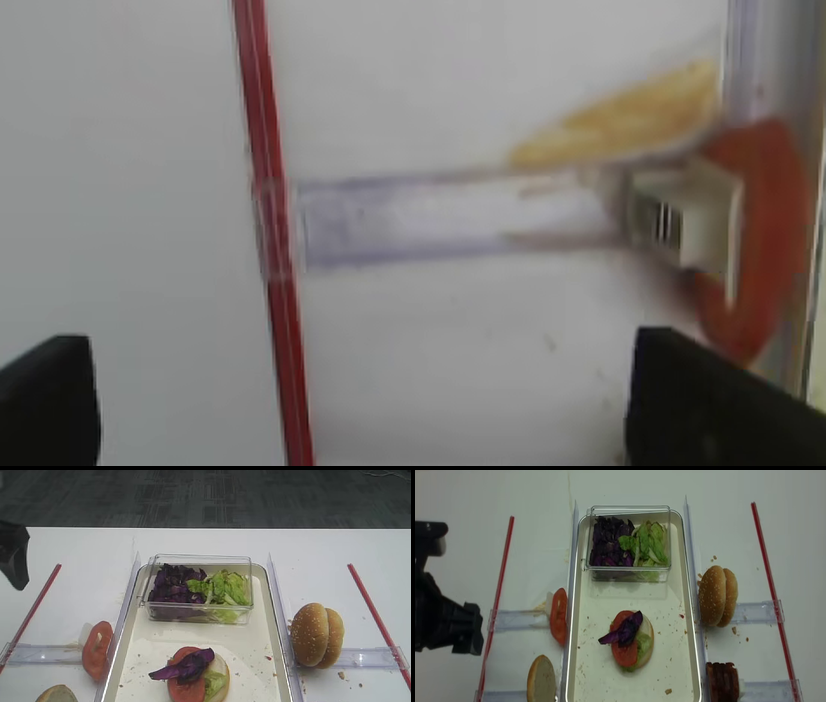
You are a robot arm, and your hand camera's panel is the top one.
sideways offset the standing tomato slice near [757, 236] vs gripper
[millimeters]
My estimate is 120 mm right.
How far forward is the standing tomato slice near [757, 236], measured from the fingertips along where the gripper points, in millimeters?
102 mm ahead.
